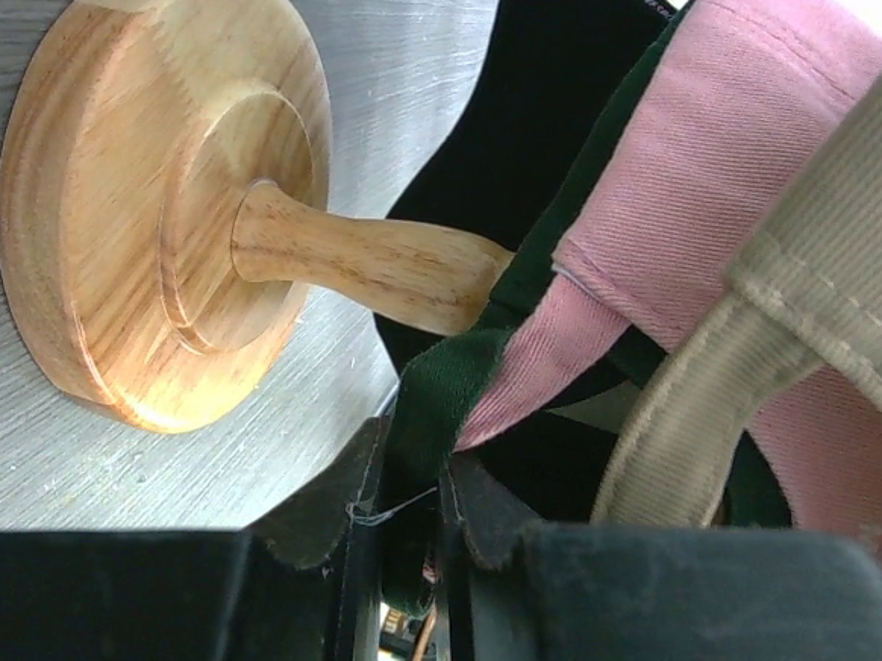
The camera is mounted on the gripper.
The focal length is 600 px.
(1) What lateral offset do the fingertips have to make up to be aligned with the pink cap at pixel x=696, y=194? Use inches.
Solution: Close to 2.3 inches to the right.
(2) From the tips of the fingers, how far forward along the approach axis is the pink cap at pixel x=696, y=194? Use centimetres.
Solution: I'd say 2.0 centimetres.
